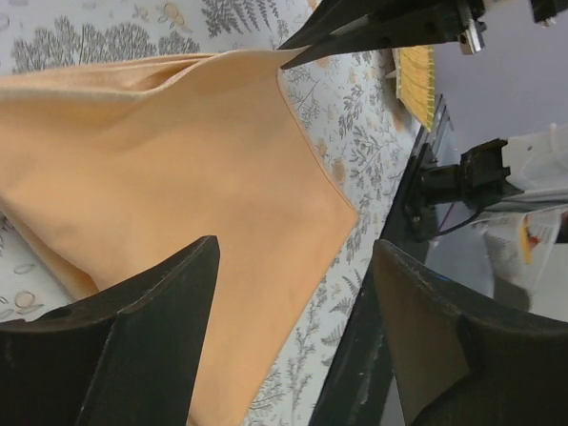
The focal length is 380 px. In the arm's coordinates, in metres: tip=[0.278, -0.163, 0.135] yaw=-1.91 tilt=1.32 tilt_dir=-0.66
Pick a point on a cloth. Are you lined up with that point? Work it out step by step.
Cloth: at (126, 150)
Where the gripper would land, going straight down: (146, 265)
Gap right in the image ≈ -0.024 m
Gap up in the image ≈ 0.063 m
Image right, in the arm's axes = (cos(yaw), sin(yaw)) = (cos(-1.91), sin(-1.91)) = (-0.333, -0.943)
Image up, in the arm's axes = (-sin(yaw), cos(yaw)) = (0.943, -0.333)
Move = gap right × image right + gap up × image up = -0.024 × (-0.333, -0.943) + 0.063 × (0.943, -0.333) = (0.067, 0.002) m
Target = tip + move = (0.278, -0.163) + (0.067, 0.002) = (0.345, -0.161) m
Length of the move = √(0.067² + 0.002²) = 0.067 m
Lined up (within 0.02 m)? 0.067 ≥ 0.02, so no
